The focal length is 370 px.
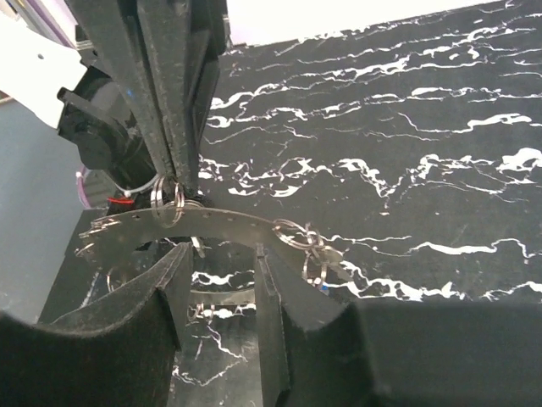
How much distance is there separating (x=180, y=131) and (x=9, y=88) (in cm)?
27.4

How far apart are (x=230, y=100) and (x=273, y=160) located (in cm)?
13.6

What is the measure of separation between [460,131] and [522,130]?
5.2 centimetres

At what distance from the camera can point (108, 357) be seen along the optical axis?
0.190ft

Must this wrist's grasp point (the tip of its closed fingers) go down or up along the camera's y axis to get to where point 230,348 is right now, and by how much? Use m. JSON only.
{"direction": "down", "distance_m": 0.105}

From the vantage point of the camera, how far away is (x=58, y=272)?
1.320 ft

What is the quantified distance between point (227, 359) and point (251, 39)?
18.85 inches

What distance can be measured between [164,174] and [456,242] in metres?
0.262

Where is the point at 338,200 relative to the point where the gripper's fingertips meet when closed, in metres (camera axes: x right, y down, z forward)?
(0.086, -0.022, 0.223)

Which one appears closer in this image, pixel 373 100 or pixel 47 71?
pixel 47 71

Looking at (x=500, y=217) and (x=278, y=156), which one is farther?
(x=278, y=156)

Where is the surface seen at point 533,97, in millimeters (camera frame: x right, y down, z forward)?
(259, -105, 386)

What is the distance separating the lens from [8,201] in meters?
0.501

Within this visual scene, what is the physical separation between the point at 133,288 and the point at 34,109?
32.7 centimetres

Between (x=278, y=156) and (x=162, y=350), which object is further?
(x=278, y=156)

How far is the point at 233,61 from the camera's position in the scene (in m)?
0.554

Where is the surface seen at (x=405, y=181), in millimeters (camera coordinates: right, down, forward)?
(128, -22, 366)

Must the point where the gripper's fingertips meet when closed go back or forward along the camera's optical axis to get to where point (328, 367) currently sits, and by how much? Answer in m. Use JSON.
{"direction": "back", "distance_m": 0.096}

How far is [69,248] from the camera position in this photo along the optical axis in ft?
1.376

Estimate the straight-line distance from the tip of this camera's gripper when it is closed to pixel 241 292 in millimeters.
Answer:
193

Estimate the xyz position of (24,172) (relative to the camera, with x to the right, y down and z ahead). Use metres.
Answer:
(-0.377, -0.048, 0.530)

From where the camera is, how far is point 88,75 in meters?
0.339

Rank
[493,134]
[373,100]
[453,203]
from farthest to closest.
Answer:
1. [373,100]
2. [493,134]
3. [453,203]

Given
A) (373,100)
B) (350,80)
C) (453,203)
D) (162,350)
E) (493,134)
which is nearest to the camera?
(162,350)

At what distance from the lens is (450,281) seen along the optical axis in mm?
303

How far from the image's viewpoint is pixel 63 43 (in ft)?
2.046

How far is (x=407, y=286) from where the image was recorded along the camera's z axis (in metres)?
0.308
